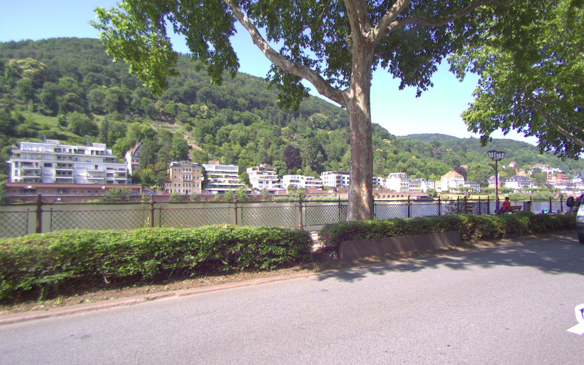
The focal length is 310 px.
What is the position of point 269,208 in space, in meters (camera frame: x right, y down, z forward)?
(-0.78, 0.85, 10.63)

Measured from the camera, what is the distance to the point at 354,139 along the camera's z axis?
9318 millimetres

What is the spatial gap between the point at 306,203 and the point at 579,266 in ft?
24.8

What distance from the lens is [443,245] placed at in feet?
28.2

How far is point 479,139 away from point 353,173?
80.7 feet

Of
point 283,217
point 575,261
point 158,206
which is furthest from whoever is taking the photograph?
point 283,217

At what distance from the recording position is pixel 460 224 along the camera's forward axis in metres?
9.37

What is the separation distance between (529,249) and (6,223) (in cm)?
1325

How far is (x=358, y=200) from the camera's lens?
371 inches

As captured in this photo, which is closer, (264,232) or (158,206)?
(264,232)

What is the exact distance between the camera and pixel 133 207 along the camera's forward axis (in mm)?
8615

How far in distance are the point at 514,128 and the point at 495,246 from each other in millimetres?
25727

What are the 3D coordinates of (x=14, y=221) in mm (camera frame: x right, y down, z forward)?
(-6594, 892, 7296)

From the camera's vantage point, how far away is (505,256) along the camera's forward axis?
7.43 meters

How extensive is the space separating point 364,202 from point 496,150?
12.9 metres

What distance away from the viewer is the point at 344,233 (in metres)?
7.10

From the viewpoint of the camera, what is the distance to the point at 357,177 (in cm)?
941

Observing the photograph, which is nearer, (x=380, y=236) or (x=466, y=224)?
(x=380, y=236)

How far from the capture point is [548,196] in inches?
982

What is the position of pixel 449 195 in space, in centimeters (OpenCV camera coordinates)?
(957, 73, 1849)

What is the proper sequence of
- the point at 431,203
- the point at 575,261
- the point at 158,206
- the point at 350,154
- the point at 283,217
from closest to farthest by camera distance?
1. the point at 575,261
2. the point at 158,206
3. the point at 350,154
4. the point at 283,217
5. the point at 431,203

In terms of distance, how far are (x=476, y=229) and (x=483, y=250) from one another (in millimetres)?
1543

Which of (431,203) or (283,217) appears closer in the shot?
(283,217)
